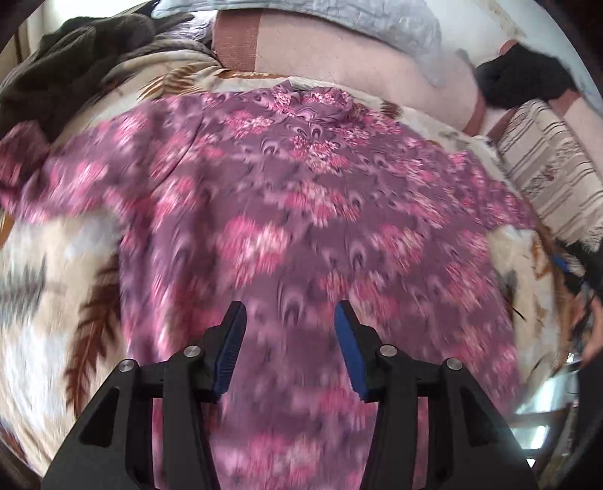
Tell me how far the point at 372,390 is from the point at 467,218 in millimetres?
297

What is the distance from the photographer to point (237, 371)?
13.2 centimetres

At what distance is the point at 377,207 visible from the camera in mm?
220

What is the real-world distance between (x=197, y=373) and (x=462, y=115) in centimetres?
74.1

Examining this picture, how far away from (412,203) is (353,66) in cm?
34.5

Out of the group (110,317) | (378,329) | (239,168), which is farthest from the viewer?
(239,168)

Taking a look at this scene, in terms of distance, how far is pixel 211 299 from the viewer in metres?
0.151

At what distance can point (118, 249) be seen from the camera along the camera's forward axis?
145 mm

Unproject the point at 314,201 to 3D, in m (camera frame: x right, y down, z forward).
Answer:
(0.021, -0.042, 0.205)

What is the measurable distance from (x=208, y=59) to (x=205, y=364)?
1.655 feet

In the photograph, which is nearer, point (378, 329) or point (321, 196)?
point (378, 329)

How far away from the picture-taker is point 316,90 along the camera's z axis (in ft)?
0.968

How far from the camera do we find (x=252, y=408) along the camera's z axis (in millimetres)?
122

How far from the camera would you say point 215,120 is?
23.0 cm

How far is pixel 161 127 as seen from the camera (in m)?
0.206

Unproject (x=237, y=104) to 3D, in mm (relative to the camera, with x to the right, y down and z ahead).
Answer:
(-70, -183, 250)

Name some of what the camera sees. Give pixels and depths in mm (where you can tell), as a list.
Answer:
- pink bolster [358,71]: 367 mm
- striped cushion [554,169]
- grey quilted pillow [340,19]

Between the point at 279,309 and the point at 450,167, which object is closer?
the point at 279,309
